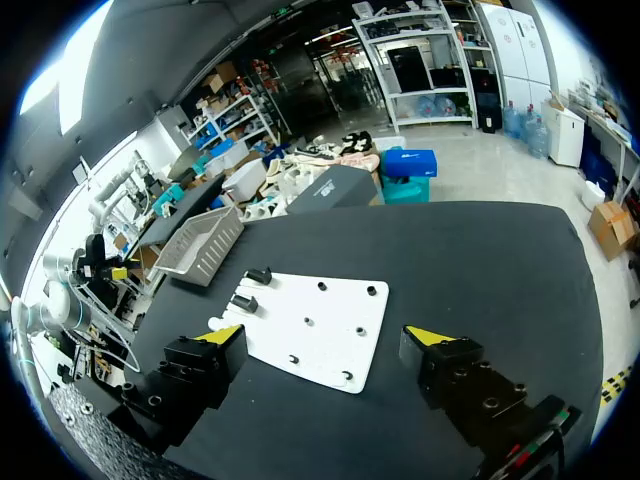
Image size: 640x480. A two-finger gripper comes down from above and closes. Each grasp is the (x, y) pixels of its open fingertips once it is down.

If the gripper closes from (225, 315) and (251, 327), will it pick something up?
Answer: No

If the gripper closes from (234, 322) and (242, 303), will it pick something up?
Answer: No

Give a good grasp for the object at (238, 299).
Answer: [[236, 320], [258, 292]]

